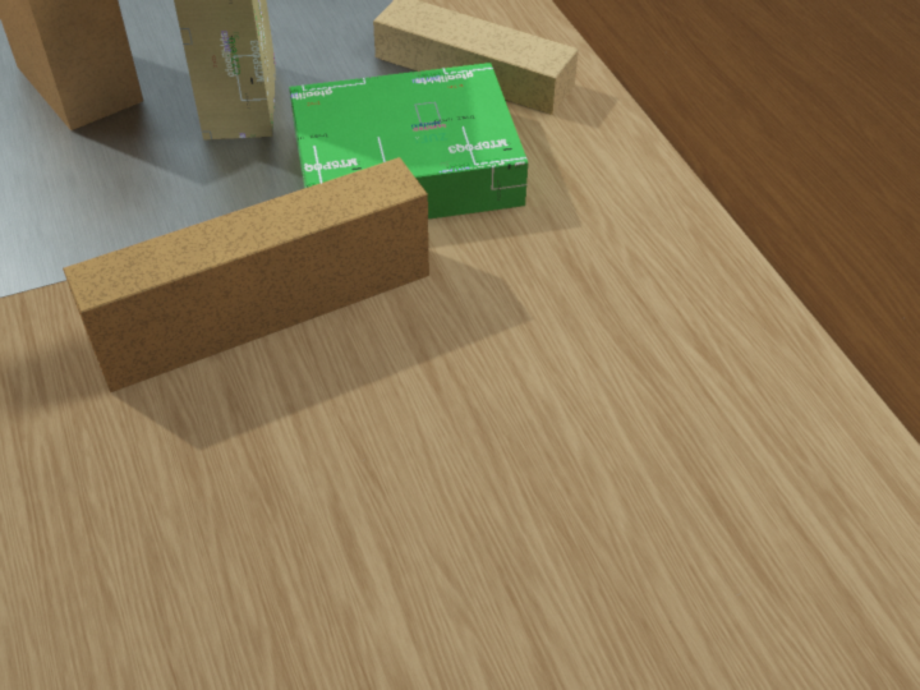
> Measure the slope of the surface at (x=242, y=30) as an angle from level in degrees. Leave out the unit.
90
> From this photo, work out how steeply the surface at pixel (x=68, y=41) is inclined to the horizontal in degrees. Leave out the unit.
90
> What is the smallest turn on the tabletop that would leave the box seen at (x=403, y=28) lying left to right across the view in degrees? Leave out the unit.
28
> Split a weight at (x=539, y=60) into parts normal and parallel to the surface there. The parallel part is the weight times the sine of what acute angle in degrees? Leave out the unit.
0
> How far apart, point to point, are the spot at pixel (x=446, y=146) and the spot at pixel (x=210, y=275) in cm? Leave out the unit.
19.7
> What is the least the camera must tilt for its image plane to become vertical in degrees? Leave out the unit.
49
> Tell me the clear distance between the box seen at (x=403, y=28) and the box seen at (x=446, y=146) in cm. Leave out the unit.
1.3
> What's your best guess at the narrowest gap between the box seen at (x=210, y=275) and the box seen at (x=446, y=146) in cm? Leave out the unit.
1.5
